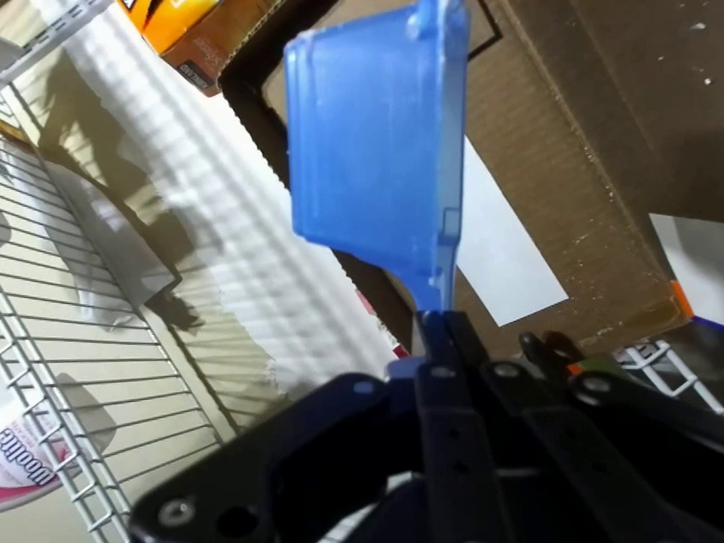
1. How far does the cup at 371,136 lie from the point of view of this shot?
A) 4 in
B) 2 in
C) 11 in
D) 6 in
D)
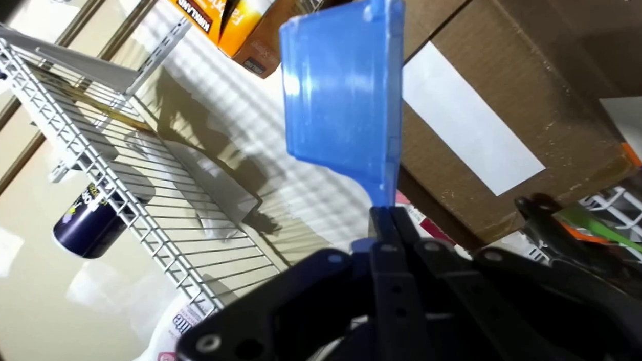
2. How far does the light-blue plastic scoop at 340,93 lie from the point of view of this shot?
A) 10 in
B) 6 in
B)
